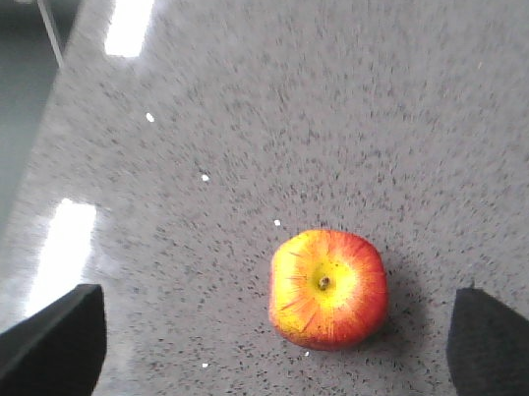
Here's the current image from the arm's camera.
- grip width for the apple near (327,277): 64 mm
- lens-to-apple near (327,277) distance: 267 mm
